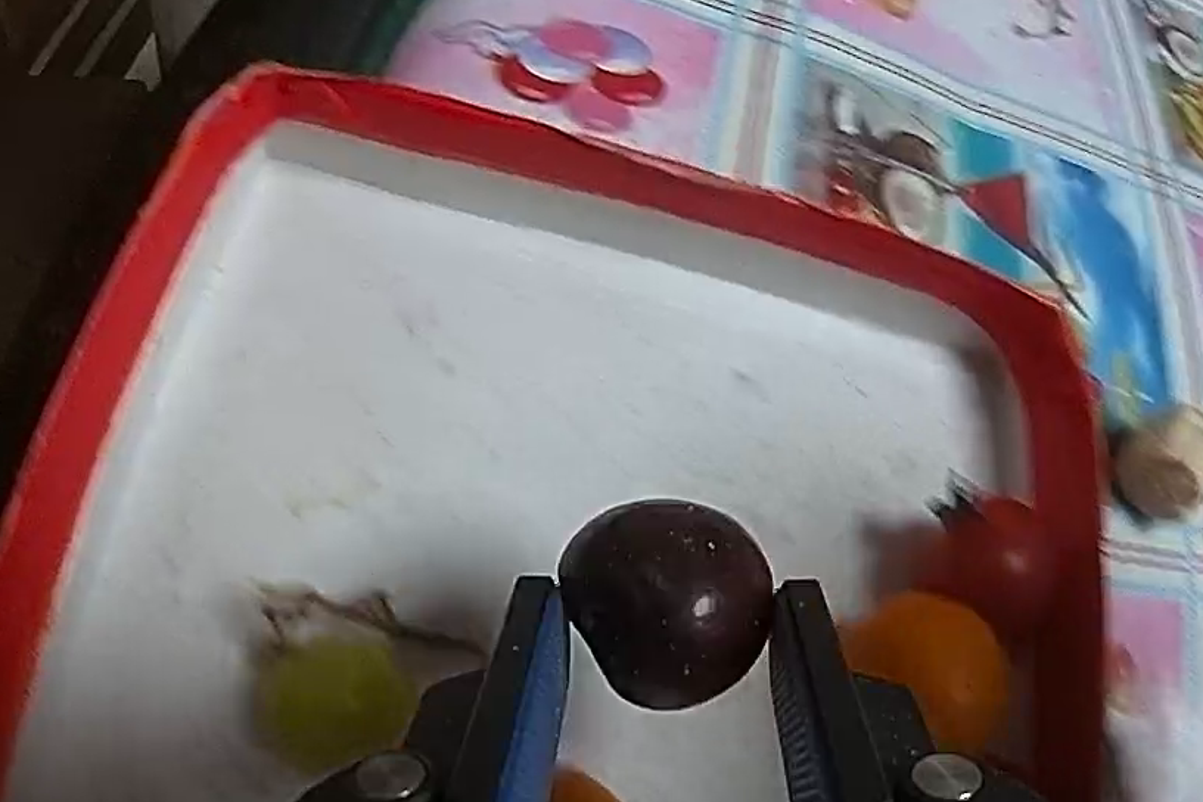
Getting the red tomato at (992, 553) to the green grape means moving it which way on screen, right or left?
[A] left
[B] right
Answer:
[A]
In screen terms, is the dark plum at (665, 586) up or down from the red-rimmed white tray at (386, 333)?
[A] down
[B] up
Answer:
[A]
Across the image, toward the dark plum, which way does the green grape need to go? Left or right?
[A] right
[B] left
Answer:
[A]
